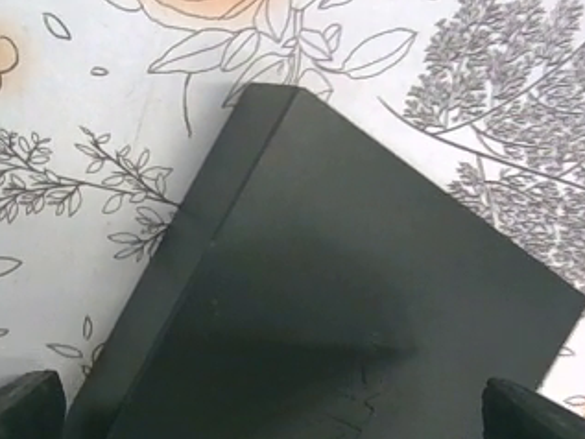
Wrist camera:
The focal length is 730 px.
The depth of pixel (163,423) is 13.5 cm.
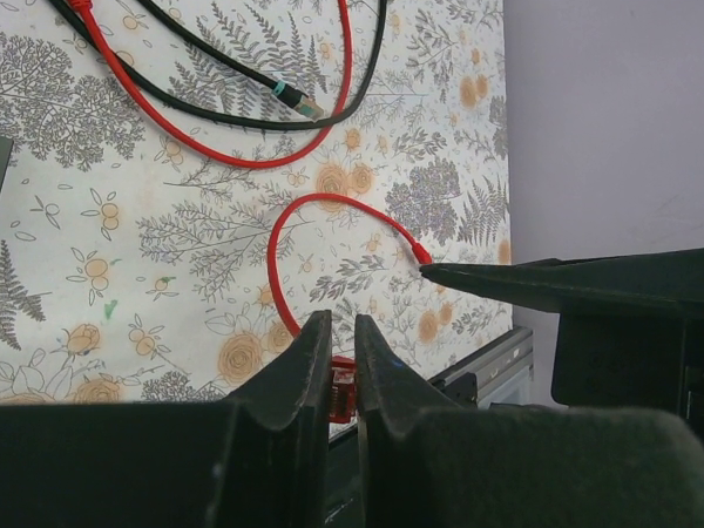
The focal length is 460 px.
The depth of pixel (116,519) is 2.9 cm.
